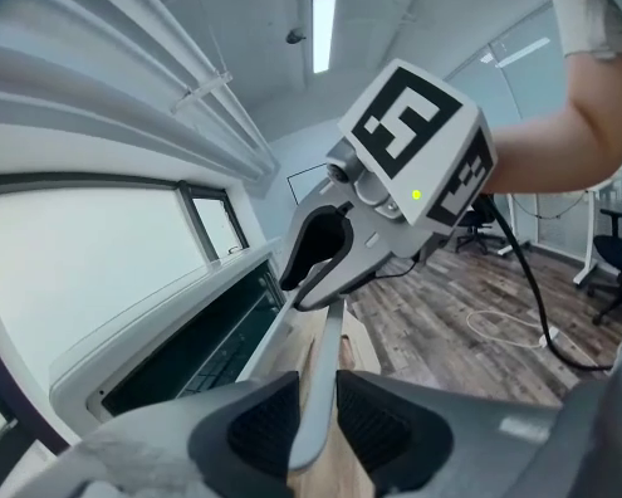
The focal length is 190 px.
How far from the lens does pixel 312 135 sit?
2933mm

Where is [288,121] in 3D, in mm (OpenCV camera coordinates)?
(-363, -2116, 2876)

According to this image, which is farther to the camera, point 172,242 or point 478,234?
point 478,234

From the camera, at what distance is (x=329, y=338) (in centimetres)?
12.1

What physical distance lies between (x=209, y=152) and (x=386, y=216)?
2.04 m

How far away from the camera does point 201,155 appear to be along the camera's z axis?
152.1 cm

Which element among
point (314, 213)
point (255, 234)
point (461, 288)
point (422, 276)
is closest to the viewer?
point (314, 213)

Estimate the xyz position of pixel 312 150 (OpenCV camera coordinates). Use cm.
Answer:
(2.2, -162.0, 297.9)

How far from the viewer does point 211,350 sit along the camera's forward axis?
202mm

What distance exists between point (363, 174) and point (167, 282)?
58.36 inches

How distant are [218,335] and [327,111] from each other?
359.7cm

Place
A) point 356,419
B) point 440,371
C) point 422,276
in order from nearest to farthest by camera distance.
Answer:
point 356,419
point 440,371
point 422,276

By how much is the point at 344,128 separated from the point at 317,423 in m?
0.18

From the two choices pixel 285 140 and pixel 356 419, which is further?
pixel 285 140

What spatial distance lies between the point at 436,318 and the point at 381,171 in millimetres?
1609

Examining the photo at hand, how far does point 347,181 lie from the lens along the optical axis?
0.13m

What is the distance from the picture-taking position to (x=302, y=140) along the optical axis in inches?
116.07

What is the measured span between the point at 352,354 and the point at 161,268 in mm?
1379

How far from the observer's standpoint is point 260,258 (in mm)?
324

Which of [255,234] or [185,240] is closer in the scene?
[185,240]

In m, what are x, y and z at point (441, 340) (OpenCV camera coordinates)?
(0.902, 0.599, 1.052)

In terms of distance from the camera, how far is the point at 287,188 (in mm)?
3077

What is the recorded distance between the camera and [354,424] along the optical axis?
0.239 feet
